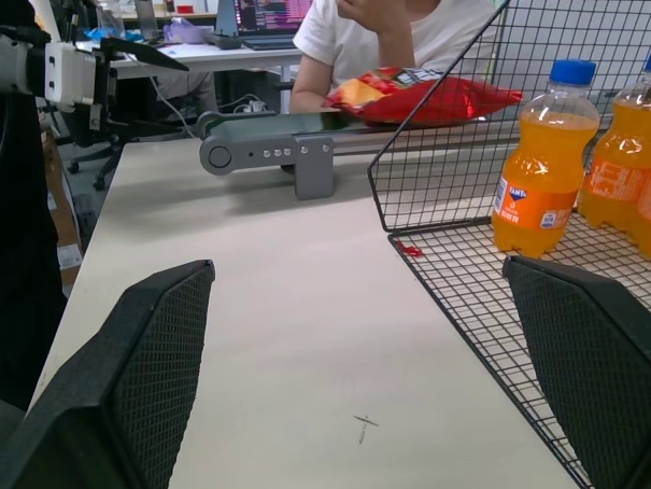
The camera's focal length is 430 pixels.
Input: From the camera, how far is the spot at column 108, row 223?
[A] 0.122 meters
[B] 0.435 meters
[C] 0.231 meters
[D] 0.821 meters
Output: [B] 0.435 meters
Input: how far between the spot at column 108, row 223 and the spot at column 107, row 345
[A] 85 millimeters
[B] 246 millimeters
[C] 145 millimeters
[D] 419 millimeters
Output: [D] 419 millimeters
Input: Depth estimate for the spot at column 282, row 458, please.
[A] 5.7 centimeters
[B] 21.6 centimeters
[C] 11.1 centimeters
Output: [B] 21.6 centimeters
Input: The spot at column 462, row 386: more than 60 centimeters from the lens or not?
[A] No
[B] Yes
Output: [A] No
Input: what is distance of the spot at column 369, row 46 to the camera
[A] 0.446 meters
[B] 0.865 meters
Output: [B] 0.865 meters
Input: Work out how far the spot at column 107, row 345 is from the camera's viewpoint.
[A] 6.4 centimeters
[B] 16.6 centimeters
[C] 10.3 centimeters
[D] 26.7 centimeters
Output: [A] 6.4 centimeters
